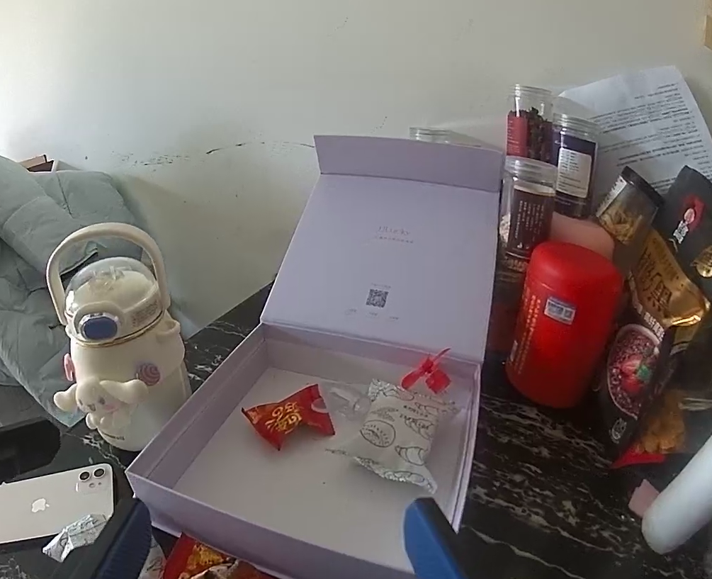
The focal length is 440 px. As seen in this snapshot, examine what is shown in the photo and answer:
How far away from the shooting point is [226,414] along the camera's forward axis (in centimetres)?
37.9

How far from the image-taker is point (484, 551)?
27.0 centimetres

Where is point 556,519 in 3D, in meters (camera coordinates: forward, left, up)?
(0.296, -0.175, -0.174)

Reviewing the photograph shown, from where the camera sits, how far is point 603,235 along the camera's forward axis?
1.471 ft

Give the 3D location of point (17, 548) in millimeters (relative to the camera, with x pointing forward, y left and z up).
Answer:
(221, 267, -194)

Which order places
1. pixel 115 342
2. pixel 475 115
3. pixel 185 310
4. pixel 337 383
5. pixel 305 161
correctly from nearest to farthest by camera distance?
1. pixel 115 342
2. pixel 337 383
3. pixel 475 115
4. pixel 305 161
5. pixel 185 310

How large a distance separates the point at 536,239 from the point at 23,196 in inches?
35.12

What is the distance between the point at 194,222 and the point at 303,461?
2.182 ft

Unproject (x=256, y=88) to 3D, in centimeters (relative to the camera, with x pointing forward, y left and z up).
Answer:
(68.3, 15.2, 35.5)

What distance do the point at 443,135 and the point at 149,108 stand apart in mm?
603

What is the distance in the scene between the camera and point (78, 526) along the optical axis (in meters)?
0.213

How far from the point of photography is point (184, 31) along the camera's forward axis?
26.77 inches

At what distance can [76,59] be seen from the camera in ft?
2.636

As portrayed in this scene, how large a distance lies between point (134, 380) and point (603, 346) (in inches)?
16.83

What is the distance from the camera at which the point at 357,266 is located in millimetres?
458

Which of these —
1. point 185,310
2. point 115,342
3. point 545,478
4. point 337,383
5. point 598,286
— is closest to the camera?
point 115,342

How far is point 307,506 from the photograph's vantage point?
298 millimetres

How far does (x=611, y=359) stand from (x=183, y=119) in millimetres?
804

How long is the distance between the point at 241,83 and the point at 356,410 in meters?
0.600

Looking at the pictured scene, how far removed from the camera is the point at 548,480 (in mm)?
333

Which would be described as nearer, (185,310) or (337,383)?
(337,383)

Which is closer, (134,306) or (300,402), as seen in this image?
(134,306)

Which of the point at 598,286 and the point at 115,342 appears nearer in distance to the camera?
the point at 115,342
